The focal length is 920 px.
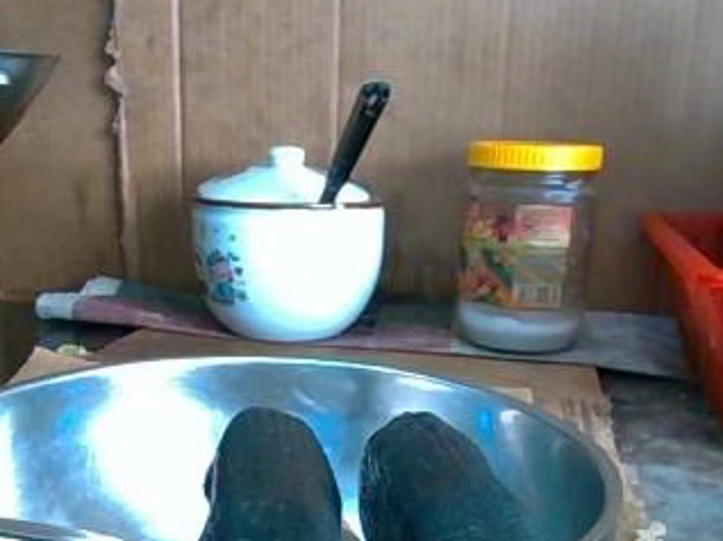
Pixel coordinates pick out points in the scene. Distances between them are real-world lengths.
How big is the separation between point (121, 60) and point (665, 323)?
0.395m

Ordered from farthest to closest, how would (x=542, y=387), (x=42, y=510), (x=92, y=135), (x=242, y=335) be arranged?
(x=92, y=135), (x=242, y=335), (x=542, y=387), (x=42, y=510)

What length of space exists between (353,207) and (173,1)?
0.211 meters

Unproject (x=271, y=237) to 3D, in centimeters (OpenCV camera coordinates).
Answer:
(-5.0, -1.8, 51.4)

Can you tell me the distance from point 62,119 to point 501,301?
1.127 feet

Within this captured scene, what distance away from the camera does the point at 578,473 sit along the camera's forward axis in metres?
0.200

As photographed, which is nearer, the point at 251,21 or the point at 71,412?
the point at 71,412

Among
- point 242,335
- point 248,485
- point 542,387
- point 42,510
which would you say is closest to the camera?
point 248,485

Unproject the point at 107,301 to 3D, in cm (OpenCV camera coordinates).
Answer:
(-16.2, 1.9, 58.0)

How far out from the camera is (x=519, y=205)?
51.6 centimetres

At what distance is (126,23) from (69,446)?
0.469 meters

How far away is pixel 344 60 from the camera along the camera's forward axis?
613mm

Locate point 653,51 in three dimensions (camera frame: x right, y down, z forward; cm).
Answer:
(16.9, -12.7, 57.6)

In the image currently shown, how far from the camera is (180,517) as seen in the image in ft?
0.778

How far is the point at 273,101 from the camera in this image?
62.5 cm

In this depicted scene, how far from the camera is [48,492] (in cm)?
21.6

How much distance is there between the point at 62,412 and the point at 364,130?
27.7 centimetres

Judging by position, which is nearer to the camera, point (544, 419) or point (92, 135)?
point (544, 419)

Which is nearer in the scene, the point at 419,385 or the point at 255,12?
the point at 419,385

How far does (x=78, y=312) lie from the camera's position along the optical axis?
1.889ft

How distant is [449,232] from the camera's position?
2.026 ft

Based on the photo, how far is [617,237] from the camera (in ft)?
1.956

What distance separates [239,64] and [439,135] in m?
0.141
